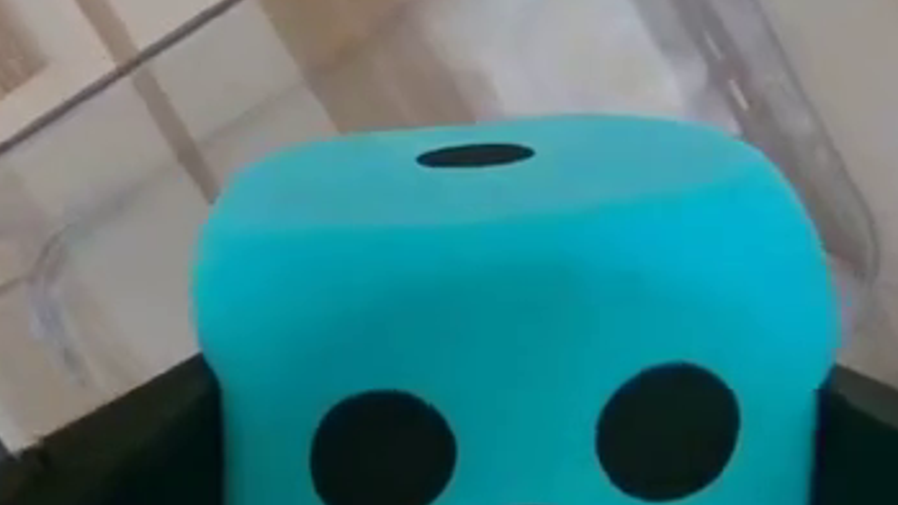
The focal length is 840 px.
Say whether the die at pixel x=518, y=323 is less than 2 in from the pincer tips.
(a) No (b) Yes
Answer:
b
